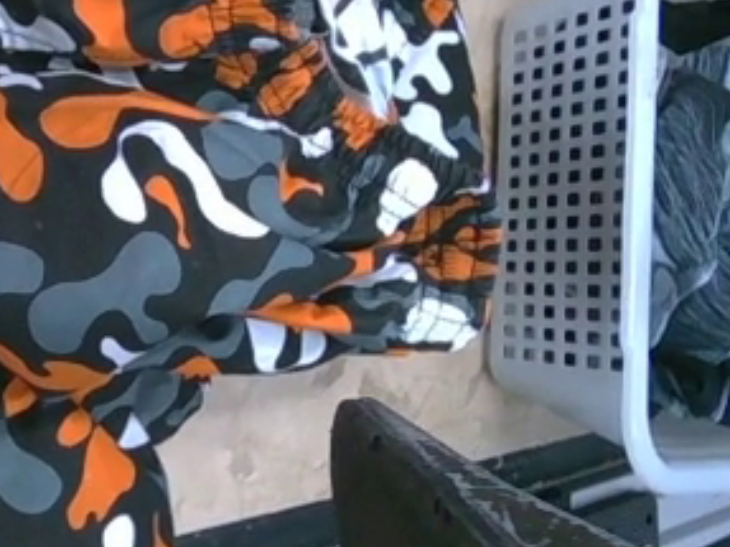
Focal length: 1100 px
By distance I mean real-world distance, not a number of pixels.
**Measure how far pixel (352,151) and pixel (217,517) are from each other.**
7.1 inches.

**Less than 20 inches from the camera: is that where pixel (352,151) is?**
Yes.

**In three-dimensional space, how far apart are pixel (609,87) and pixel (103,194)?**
11.3 inches.

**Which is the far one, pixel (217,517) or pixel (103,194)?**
Pixel (217,517).

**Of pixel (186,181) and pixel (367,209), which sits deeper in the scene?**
Pixel (367,209).

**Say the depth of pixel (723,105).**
20.4 inches.

